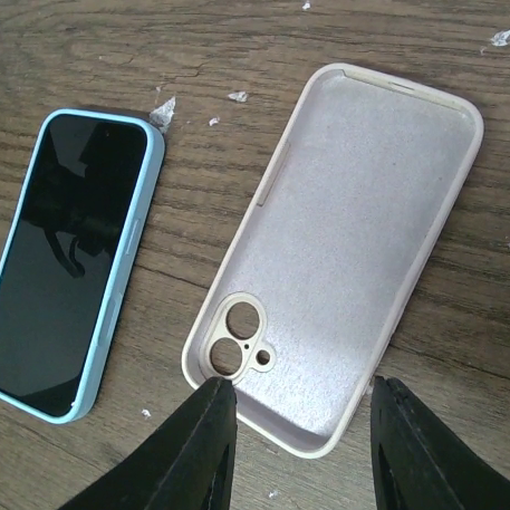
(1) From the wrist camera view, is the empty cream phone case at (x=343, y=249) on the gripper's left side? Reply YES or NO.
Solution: NO
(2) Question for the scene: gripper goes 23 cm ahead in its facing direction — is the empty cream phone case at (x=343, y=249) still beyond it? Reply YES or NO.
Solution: NO
